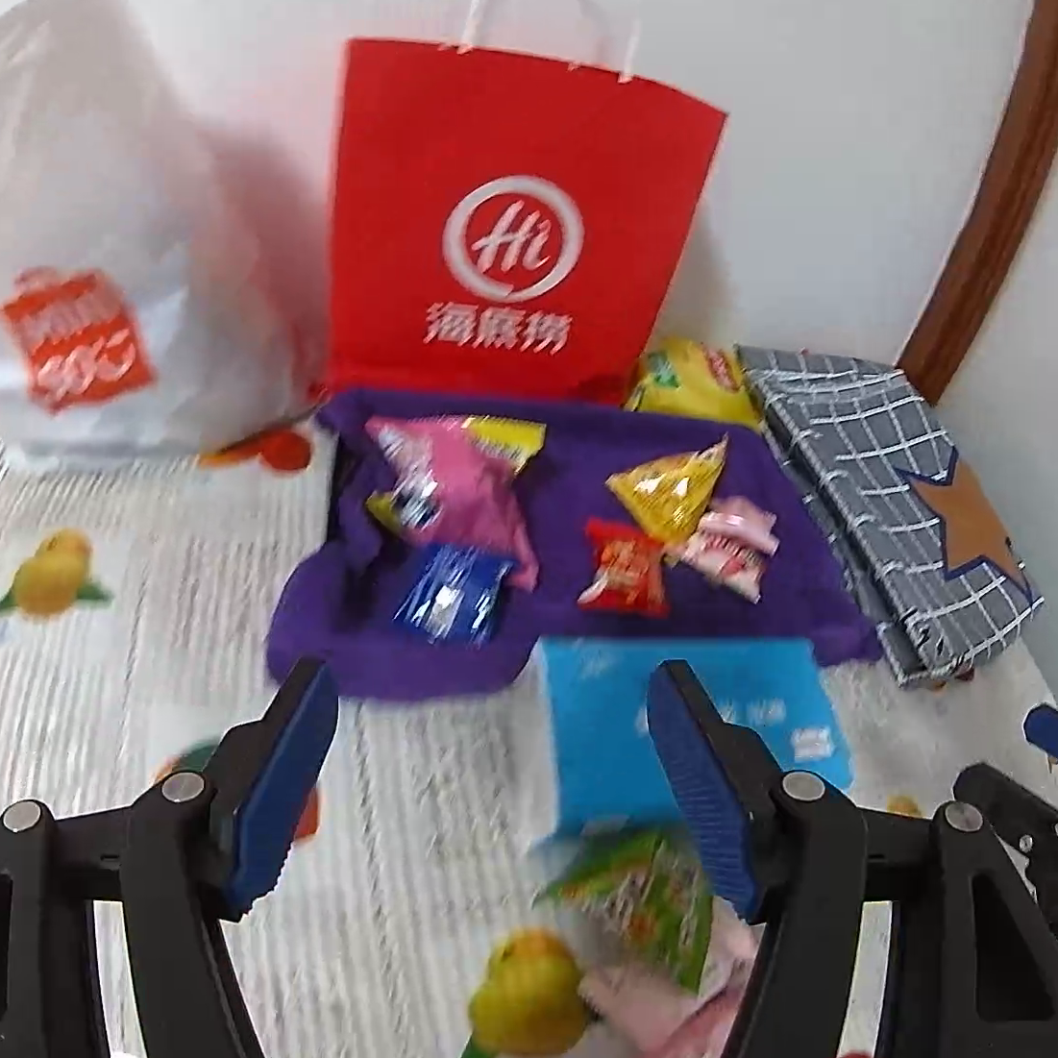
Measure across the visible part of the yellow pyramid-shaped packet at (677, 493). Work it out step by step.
Physical size ≈ 5.4 cm
Edges: (665, 457), (691, 534)
Apparent size = √((691 − 665)² + (534 − 457)²) = 81 px
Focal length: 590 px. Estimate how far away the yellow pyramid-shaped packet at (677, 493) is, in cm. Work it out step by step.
Distance = focal length × physical size ÷ apparent size = 590 × 5.4 ÷ 81 = 39.3 cm
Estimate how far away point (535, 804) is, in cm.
22.9
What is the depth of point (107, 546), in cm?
30.5
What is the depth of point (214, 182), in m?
0.283
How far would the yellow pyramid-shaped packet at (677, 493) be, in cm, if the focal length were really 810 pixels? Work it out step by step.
Distance = focal length × physical size ÷ apparent size = 810 × 5.4 ÷ 81 = 54.0 cm
